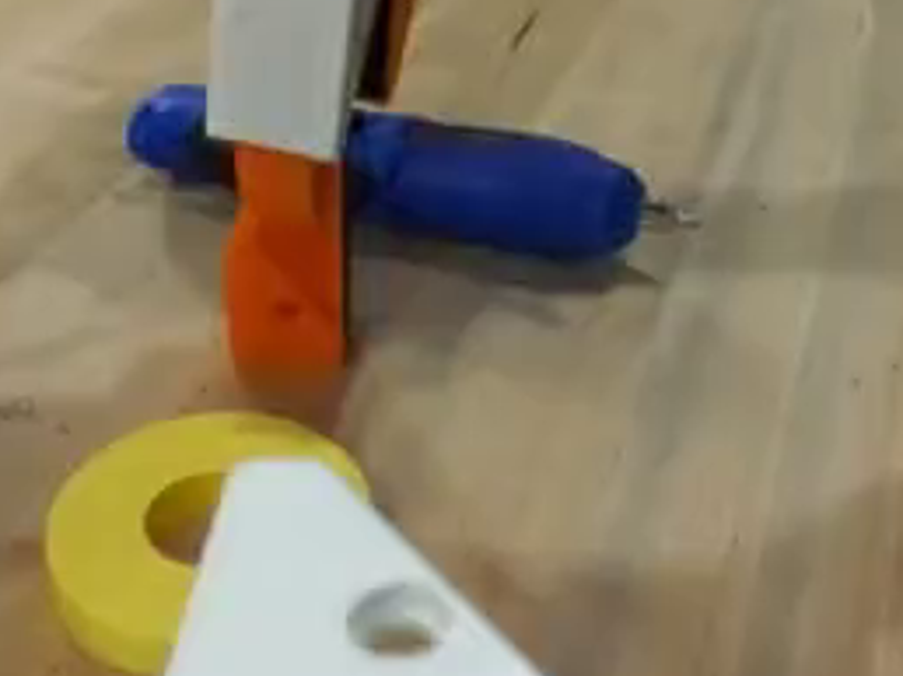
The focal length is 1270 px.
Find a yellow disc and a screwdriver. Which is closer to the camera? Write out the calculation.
Yellow disc: at (138, 499), depth ≈ 35.9 cm
Screwdriver: at (505, 190), depth ≈ 48.2 cm
Compare the depths: 35.9 < 48.2
Closer: yellow disc
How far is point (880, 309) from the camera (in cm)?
49.6
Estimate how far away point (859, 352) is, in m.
0.471
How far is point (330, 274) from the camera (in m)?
0.419
